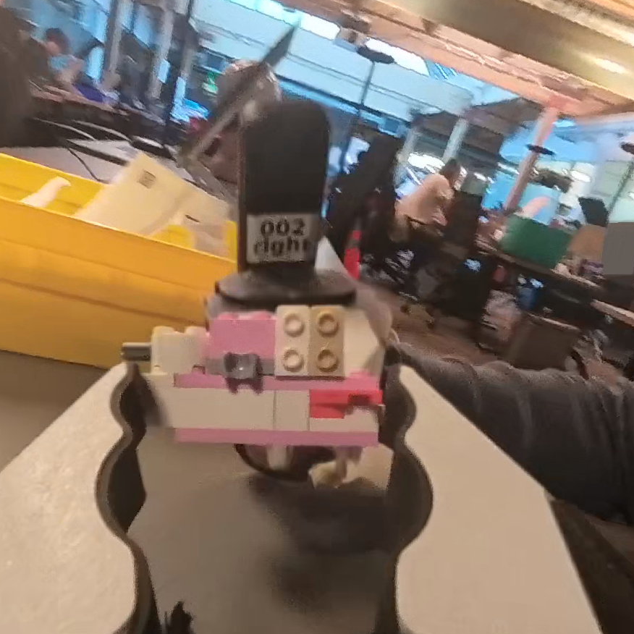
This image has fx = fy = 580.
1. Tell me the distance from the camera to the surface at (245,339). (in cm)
about 13.6 cm
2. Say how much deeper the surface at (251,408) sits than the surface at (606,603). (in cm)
about 6.2 cm
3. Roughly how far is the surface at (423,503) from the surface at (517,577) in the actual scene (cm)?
about 1.9 cm
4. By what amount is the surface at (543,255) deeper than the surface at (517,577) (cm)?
about 442.7 cm
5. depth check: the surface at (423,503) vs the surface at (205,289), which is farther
the surface at (205,289)
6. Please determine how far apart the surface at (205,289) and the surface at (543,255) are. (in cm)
about 443.5 cm
